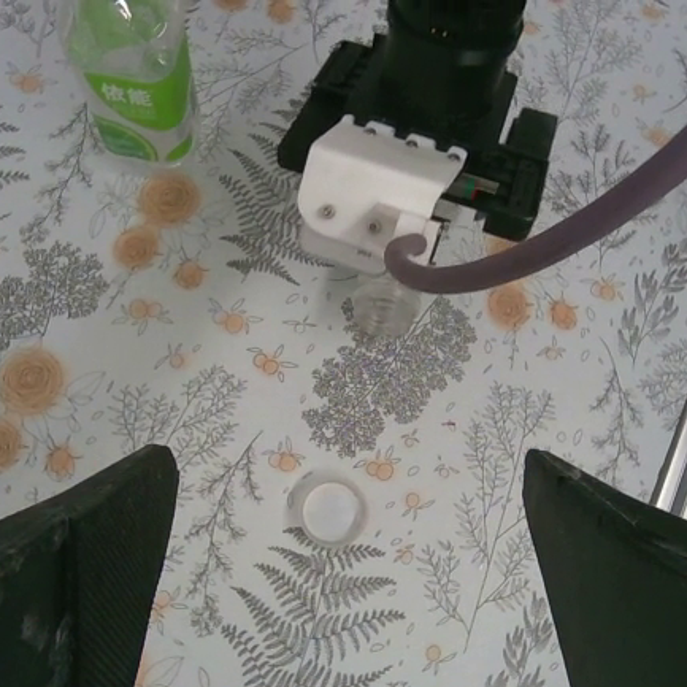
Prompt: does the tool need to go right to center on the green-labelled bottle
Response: nope

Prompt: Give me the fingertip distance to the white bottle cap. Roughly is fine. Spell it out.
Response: two hundred thirty-three millimetres

